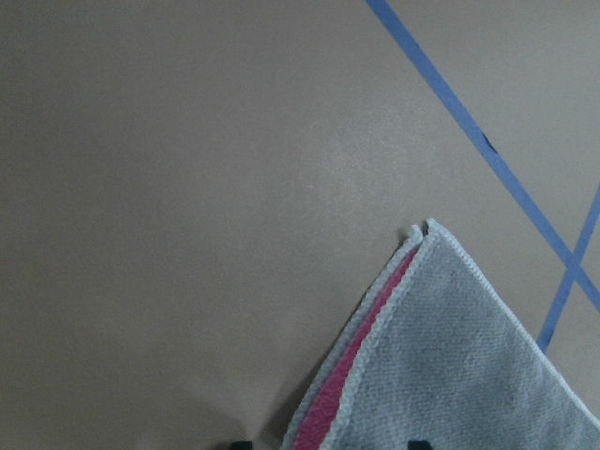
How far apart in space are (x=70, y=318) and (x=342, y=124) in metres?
0.123

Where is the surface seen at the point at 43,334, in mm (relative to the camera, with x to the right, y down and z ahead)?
(-74, 31, 126)

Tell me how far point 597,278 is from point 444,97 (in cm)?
15.7

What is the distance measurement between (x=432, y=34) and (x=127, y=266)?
0.576 feet

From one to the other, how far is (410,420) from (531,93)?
190mm

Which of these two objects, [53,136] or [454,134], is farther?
[454,134]

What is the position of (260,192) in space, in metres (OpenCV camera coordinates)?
(-0.015, -0.013, 0.162)

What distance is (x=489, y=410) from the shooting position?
206 millimetres

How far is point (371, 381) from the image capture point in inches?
6.85

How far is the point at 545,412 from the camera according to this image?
8.84 inches

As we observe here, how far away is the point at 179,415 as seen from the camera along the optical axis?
143 mm

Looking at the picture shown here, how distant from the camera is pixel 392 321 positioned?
182mm

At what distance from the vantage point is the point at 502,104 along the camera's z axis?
23.4cm

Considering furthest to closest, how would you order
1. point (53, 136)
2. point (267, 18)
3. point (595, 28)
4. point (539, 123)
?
1. point (595, 28)
2. point (539, 123)
3. point (267, 18)
4. point (53, 136)

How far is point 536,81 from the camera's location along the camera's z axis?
251 millimetres

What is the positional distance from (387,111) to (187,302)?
11.9 cm

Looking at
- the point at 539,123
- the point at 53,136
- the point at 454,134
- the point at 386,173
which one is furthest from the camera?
the point at 539,123

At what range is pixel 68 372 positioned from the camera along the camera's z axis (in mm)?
129

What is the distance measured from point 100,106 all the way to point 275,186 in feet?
0.211

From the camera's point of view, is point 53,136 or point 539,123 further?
point 539,123

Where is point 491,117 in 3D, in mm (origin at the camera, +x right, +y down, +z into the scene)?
(101, -57, 229)

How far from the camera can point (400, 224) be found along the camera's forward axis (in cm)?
19.3
